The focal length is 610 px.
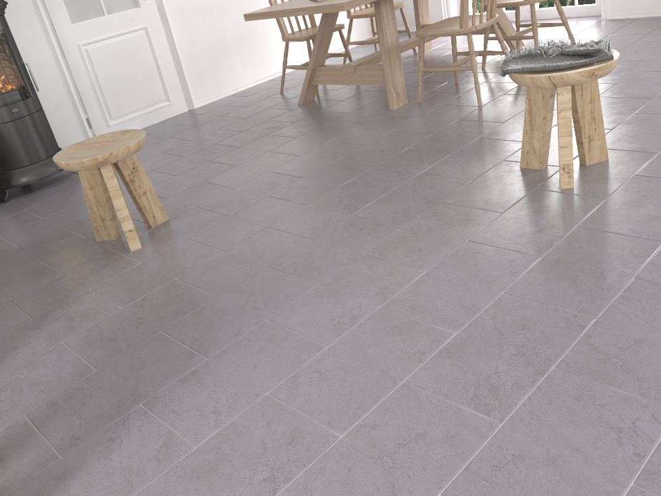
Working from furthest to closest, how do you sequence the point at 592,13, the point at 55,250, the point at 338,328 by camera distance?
the point at 592,13 → the point at 55,250 → the point at 338,328

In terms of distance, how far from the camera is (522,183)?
2.69 m

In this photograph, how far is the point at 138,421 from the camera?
176 cm

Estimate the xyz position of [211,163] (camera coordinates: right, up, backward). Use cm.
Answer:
(-75, 53, -389)

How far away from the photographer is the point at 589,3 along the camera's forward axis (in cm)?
561

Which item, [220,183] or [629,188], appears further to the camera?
[220,183]

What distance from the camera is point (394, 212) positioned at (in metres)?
2.69

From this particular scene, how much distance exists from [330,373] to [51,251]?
6.43 ft

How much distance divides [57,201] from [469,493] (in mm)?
3327

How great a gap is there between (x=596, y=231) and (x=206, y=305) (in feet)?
4.73

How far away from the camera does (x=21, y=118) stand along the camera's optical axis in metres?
3.98

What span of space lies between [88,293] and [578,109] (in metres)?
2.20

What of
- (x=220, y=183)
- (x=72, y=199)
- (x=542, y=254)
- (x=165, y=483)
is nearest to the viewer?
(x=165, y=483)

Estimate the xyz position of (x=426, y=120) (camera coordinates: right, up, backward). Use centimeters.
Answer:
(59, 79, -380)

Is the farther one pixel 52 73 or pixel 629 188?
pixel 52 73

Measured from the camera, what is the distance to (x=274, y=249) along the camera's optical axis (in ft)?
8.51

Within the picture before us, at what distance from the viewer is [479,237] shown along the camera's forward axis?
91.8 inches

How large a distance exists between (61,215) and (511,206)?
8.32 ft

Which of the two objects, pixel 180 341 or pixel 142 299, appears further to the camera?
pixel 142 299

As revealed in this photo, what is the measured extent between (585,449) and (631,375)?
0.28 m

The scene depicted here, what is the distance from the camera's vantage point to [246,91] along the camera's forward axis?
5.72m

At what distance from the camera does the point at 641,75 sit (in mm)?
3729

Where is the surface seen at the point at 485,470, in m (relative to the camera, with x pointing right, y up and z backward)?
(0.35, -0.50, -1.37)
